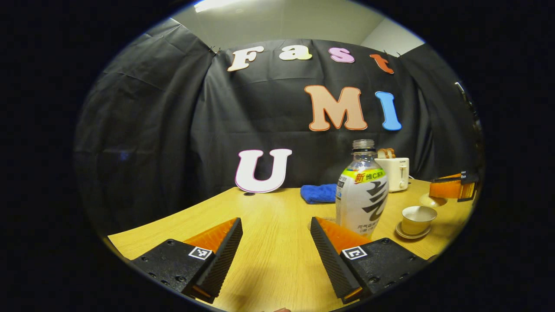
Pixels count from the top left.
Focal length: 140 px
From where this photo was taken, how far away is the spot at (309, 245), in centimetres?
20.8 cm
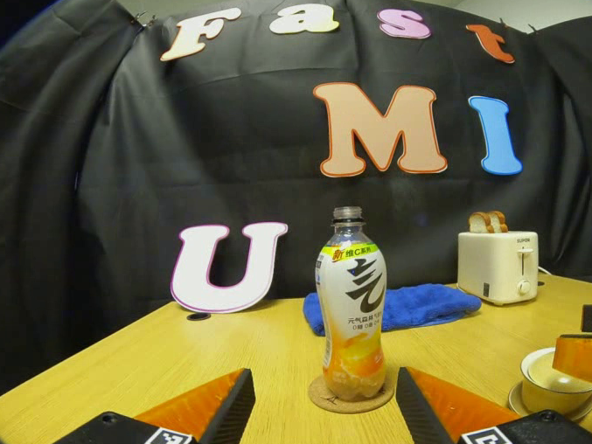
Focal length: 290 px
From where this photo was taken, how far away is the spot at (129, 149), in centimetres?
76.6 cm
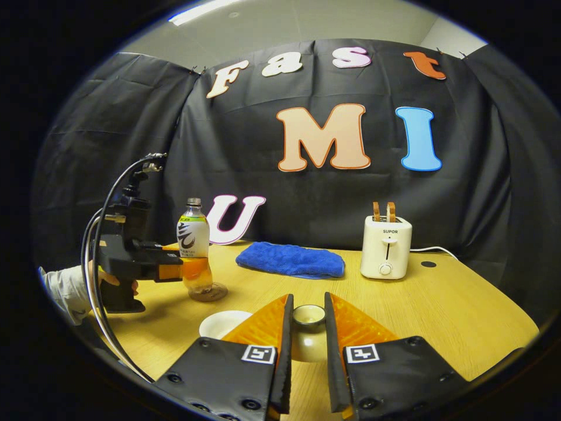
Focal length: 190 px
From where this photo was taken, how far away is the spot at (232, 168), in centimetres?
95.0 cm
